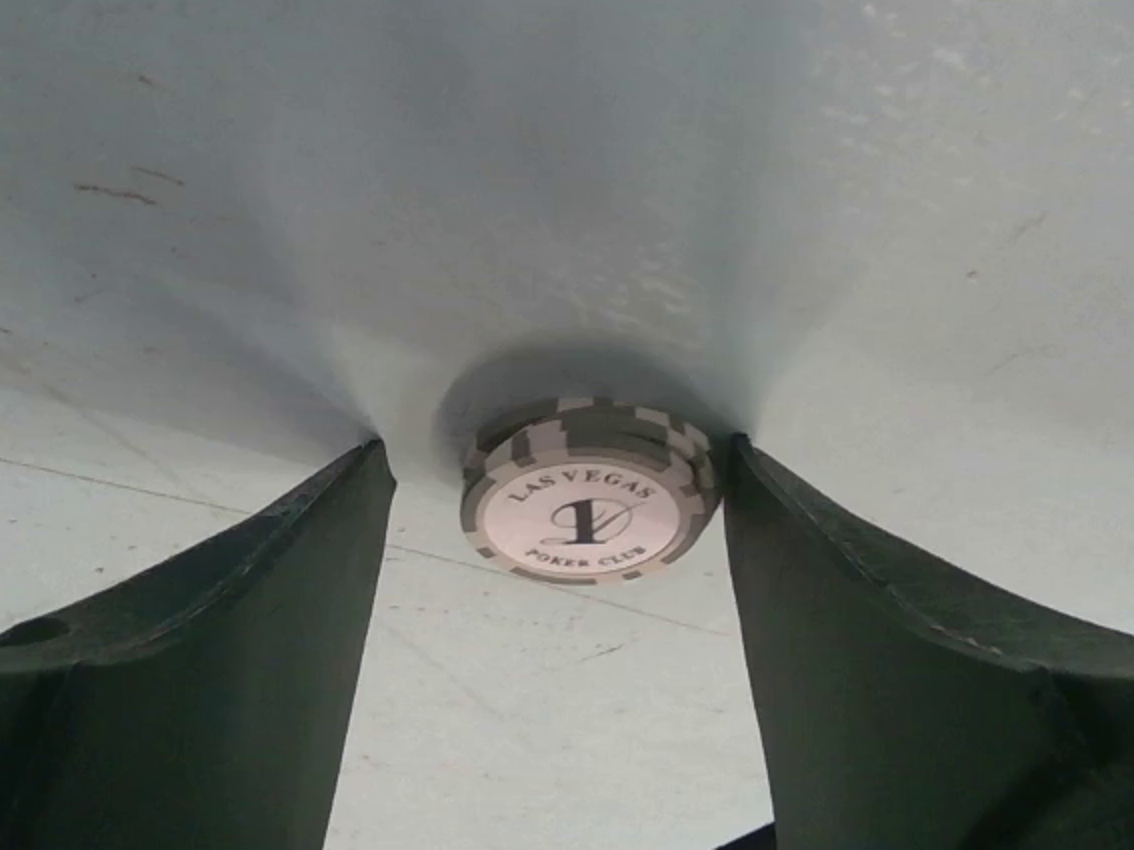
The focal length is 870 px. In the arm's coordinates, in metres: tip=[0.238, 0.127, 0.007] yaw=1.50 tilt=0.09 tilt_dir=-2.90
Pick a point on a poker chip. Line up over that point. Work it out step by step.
Poker chip: at (593, 481)
Going straight down, the gripper lands at: (552, 468)
Offset right in the picture ~ 0.007 m
Offset up in the picture ~ 0.012 m
Picture right, in the arm's axes = (cos(yaw), sin(yaw)) = (cos(1.50), sin(1.50)) = (0.071, 0.997)
Picture up, in the arm's axes = (-sin(yaw), cos(yaw)) = (-0.997, 0.071)
Move = offset right * picture right + offset up * picture up = 0.007 * (0.071, 0.997) + 0.012 * (-0.997, 0.071) = (-0.011, 0.008) m
Target = tip + move = (0.238, 0.127) + (-0.011, 0.008) = (0.227, 0.135) m
Length of the move = sqrt((-0.011)**2 + 0.008**2) = 0.014 m
Lined up already (within 0.02 m)? 0.014 < 0.02, so yes
